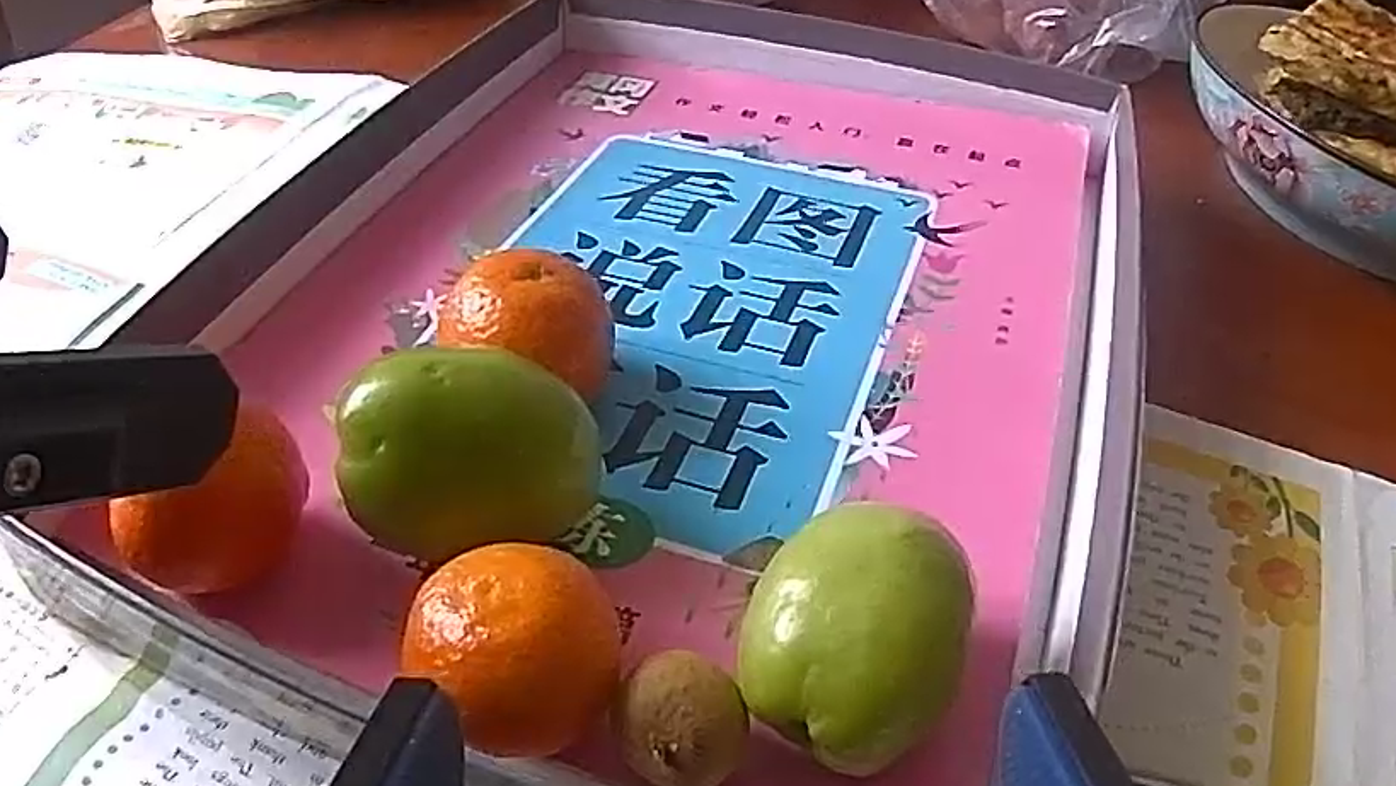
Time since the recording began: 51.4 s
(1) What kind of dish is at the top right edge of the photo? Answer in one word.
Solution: Bowl
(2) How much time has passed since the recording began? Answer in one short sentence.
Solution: 51.4 seconds have passed since the recording began.
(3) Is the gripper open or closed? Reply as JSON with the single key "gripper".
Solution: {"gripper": "open"}
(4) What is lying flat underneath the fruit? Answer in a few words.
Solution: A pink book with Chinese text
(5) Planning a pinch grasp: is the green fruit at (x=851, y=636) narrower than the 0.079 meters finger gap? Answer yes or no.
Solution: Yes.
